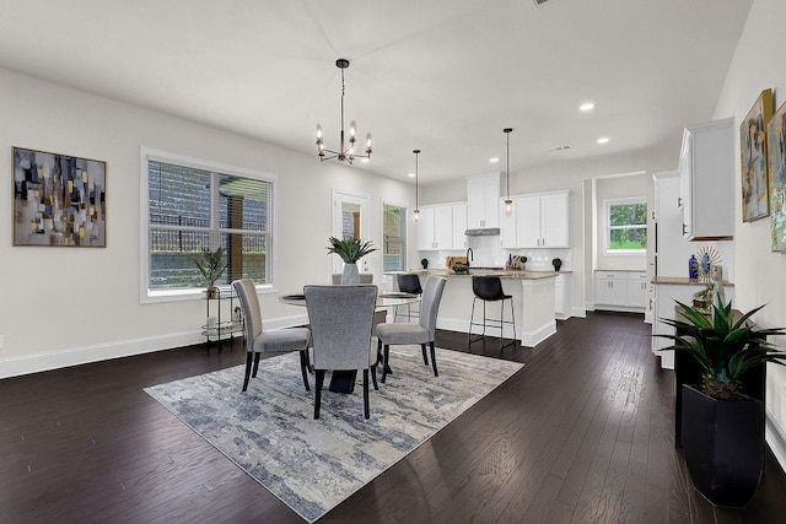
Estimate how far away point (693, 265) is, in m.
4.029
